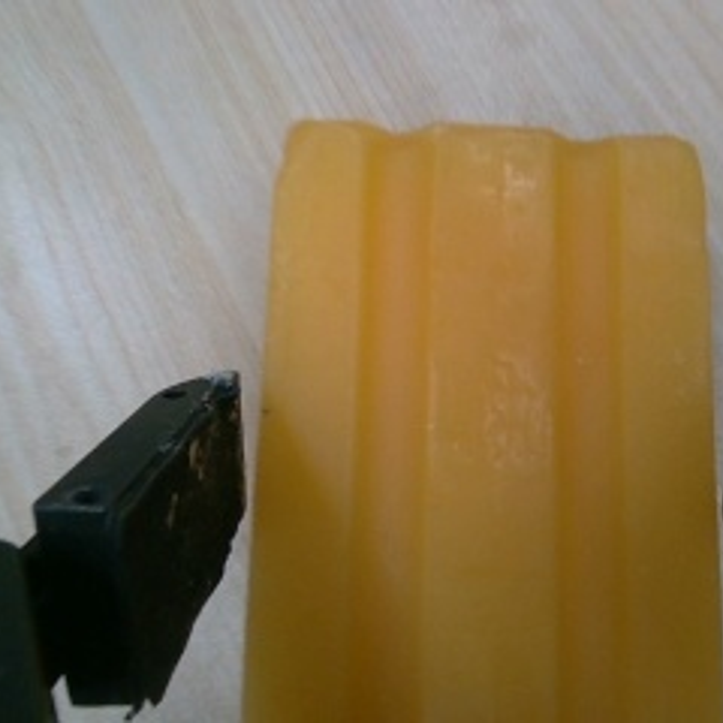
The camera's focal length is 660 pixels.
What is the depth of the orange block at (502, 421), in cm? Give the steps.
Actual size: about 6.7 cm
Opposite edges: (260, 421), (712, 421)
Apparent size = 712 - 260 = 452 px
Distance = focal length * actual size / apparent size = 660 * 6.7 / 452 = 9.8 cm
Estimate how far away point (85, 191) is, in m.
0.137
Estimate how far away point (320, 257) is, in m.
0.111
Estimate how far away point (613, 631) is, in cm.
10.3
